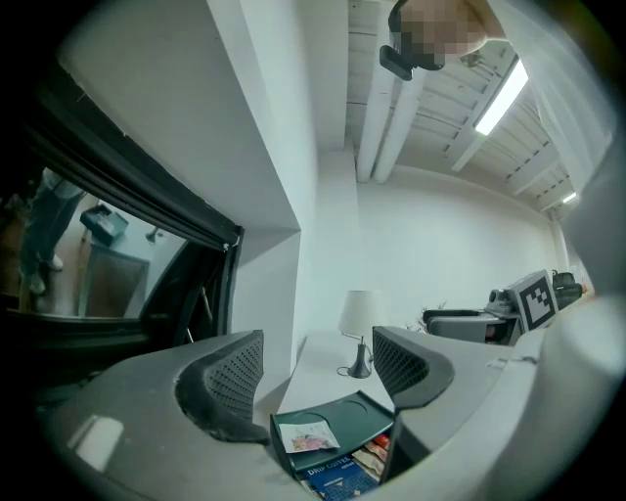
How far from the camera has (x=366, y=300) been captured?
538 mm

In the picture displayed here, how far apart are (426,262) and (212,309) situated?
1.720 metres

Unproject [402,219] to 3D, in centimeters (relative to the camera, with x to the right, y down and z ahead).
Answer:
(91.0, -32.9, 139.8)

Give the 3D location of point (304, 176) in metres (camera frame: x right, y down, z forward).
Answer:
(-0.051, -0.350, 0.648)

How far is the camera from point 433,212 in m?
1.396

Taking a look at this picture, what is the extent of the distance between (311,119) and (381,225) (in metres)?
1.110

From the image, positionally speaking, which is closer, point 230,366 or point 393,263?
point 230,366

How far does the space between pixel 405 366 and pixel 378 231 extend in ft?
4.789

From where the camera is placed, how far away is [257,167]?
28.3 cm

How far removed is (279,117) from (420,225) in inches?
64.11

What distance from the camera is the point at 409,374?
0.197 ft

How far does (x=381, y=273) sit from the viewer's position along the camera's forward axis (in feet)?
4.222

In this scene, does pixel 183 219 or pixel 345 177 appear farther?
pixel 345 177

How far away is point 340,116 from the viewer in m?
1.009

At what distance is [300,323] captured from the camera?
680 mm

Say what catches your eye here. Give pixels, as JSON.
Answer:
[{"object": "tray", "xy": [354, 420]}, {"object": "white packet", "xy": [304, 433]}, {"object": "blue packet", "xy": [333, 476]}]

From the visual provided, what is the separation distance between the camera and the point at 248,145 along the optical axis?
225 millimetres

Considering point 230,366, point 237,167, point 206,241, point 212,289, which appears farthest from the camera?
point 212,289
